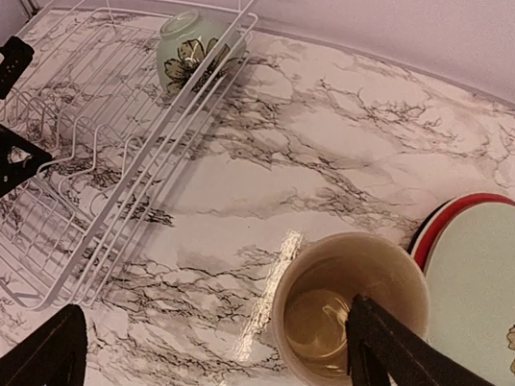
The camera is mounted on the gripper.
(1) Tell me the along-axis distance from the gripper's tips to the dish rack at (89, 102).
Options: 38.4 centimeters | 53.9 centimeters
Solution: 38.4 centimeters
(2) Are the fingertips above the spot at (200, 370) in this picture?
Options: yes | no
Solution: yes
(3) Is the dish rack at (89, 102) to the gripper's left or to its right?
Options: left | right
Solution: left
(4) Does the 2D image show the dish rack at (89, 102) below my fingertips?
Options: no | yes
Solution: no
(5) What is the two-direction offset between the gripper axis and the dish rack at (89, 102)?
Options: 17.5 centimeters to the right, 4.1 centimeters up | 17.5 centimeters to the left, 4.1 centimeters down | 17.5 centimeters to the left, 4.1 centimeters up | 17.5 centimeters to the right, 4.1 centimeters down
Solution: 17.5 centimeters to the left, 4.1 centimeters down
